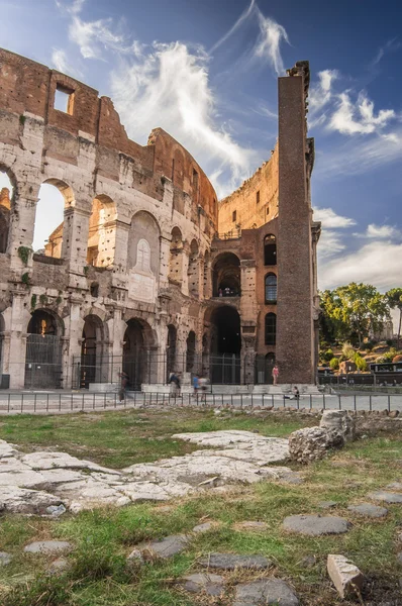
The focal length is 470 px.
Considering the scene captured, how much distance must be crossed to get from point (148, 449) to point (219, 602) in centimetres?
431

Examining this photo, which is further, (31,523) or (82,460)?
(82,460)

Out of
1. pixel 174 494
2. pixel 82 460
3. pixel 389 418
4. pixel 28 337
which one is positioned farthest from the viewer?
pixel 28 337

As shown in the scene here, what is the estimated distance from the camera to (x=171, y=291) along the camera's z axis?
28250mm

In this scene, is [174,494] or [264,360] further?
[264,360]

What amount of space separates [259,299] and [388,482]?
27.6 metres

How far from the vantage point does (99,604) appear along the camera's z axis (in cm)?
209

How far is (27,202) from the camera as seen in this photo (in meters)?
22.1

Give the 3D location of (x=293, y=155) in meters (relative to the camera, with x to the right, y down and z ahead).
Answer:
(4.62, -7.40, 23.69)

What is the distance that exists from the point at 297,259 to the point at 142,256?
9041 millimetres

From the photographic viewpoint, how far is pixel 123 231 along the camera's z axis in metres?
25.8

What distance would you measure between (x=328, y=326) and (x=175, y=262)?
30.6 meters

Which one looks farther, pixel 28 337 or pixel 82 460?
pixel 28 337

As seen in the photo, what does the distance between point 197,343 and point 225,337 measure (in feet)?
19.4

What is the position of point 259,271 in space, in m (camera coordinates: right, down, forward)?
(3.94, -2.16, 32.16)

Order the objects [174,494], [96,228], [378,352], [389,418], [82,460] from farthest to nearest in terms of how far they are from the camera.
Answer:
1. [378,352]
2. [96,228]
3. [389,418]
4. [82,460]
5. [174,494]

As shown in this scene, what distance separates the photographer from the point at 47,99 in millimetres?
23609

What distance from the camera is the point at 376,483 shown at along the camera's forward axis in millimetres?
4195

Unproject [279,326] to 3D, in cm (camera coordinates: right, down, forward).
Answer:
(368, 112, 2227)

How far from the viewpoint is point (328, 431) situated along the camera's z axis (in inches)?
237

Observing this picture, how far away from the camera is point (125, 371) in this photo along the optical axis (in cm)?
2745

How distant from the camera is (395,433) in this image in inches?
309

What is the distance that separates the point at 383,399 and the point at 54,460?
43.2ft
